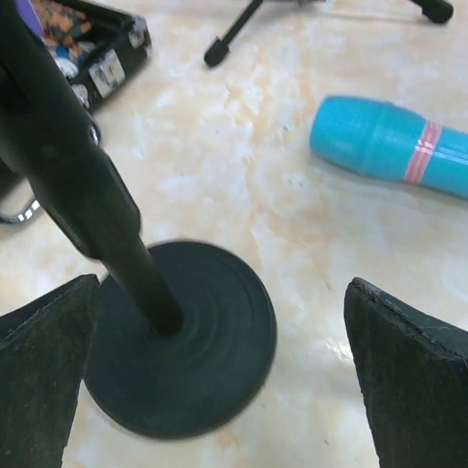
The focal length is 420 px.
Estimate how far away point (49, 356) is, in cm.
10.8
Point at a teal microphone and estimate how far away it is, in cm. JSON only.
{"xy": [372, 136], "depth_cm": 24.1}
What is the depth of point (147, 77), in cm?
36.2
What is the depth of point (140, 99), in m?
0.348
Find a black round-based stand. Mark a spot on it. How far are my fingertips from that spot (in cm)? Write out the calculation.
Where the fingertips would meet: at (217, 289), depth ~ 14.9 cm
Black round-based stand: at (175, 384), depth ~ 20.7 cm
Ahead = object depth - fingertip depth = 20.7 - 14.9 = 5.8 cm
Right of the fingertips ~ -2.1 cm
Down from the fingertips ~ 5.5 cm
Total distance = sqrt(ahead**2 + right**2 + down**2) = sqrt(5.8**2 + (-2.1)**2 + 5.5**2) = 8.3 cm
